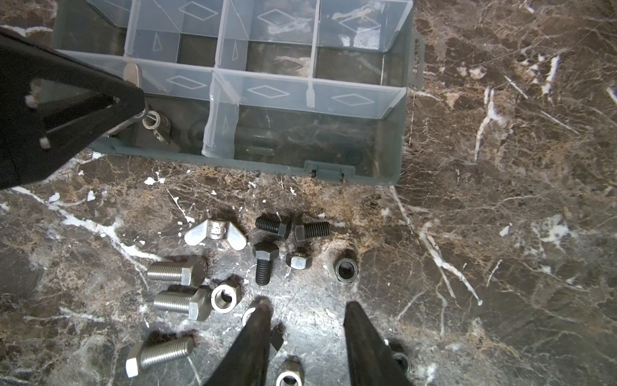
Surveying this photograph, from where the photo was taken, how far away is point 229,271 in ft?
0.700

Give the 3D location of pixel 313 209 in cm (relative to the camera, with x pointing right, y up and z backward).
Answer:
(0.6, -1.6, -21.4)

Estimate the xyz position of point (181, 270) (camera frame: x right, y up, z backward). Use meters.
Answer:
(-0.115, -0.067, -0.197)

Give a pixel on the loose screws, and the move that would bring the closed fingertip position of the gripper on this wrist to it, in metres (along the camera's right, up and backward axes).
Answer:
(177, 272), offset (-0.120, -0.018, -0.103)

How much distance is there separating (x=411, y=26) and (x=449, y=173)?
126 mm

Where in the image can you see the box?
(267, 161)

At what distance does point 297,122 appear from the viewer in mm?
219

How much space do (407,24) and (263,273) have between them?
23.2 cm

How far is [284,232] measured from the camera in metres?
0.195

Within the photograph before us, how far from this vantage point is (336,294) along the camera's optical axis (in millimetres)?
208

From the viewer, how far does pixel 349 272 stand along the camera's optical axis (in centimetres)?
20.0

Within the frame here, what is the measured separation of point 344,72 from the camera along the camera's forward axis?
0.725 ft

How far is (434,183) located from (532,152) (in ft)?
0.325

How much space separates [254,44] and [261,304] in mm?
244

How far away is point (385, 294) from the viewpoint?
206 mm

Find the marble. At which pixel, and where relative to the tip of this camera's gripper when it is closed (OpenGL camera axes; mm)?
(467, 234), offset (152, 13, -112)

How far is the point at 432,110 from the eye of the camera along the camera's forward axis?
0.711ft
